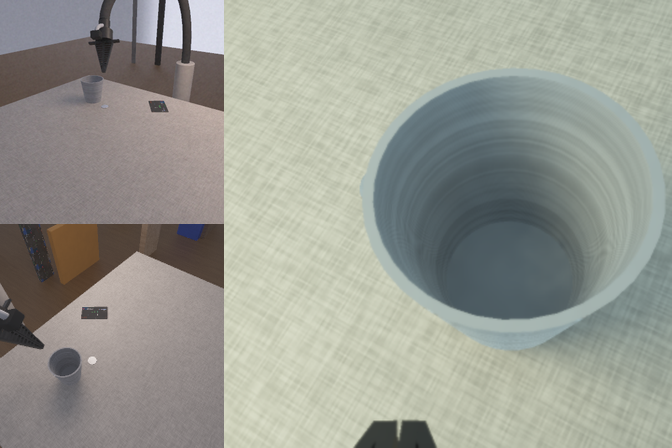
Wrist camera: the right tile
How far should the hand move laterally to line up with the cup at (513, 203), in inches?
1.4 right

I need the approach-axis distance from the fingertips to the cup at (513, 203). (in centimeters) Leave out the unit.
10.2

